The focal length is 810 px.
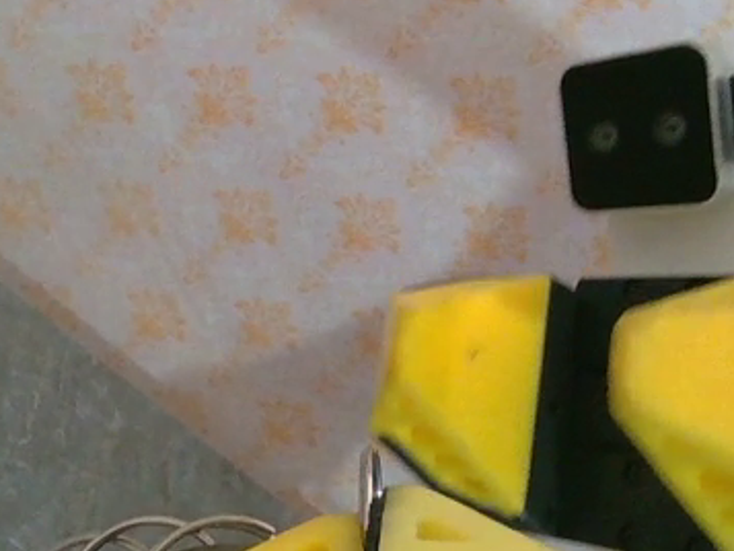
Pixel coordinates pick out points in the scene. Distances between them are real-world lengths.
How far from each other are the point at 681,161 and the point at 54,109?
523mm

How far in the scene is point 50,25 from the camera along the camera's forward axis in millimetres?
579

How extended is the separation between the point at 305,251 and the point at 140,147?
148 millimetres

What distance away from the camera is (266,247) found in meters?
0.63

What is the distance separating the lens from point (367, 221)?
609 millimetres

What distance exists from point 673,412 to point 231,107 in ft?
1.66

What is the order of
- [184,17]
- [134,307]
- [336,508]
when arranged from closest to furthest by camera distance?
1. [184,17]
2. [134,307]
3. [336,508]

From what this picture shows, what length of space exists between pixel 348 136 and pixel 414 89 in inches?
2.33

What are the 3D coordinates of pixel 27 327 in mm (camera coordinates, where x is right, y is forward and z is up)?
(-257, 611, -39)

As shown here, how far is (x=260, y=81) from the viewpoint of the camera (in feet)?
1.89

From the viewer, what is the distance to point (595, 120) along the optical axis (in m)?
0.22

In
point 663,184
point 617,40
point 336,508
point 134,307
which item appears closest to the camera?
point 663,184

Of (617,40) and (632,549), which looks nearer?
(632,549)

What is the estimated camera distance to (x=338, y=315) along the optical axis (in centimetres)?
64.7

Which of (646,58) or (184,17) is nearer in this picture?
(646,58)

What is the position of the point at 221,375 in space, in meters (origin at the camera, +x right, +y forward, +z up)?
(-0.123, 0.688, -0.084)

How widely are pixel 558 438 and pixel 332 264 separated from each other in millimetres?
435

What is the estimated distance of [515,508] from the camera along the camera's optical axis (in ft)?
0.61

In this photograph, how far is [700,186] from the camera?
20.3cm

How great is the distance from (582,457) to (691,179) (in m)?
0.07

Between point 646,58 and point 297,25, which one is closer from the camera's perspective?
point 646,58

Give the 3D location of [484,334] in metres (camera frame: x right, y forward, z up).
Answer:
(0.025, 0.176, -0.013)

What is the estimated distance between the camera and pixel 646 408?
122 mm
